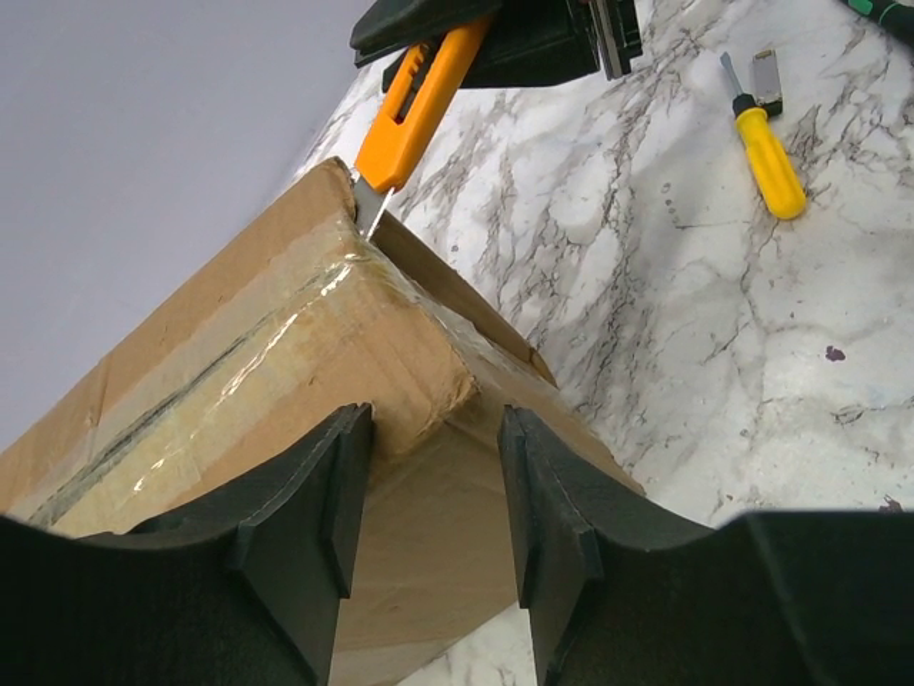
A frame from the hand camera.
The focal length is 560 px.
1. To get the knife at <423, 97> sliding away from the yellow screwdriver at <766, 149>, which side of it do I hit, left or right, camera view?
right
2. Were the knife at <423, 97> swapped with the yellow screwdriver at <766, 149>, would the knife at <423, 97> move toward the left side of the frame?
no
